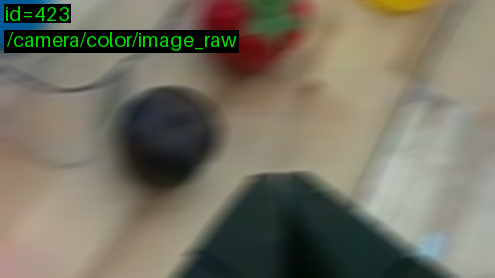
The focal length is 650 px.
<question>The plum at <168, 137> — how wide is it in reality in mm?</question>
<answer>Roughly 57 mm</answer>
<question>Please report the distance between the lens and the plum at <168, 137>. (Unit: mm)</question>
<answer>Roughly 346 mm</answer>
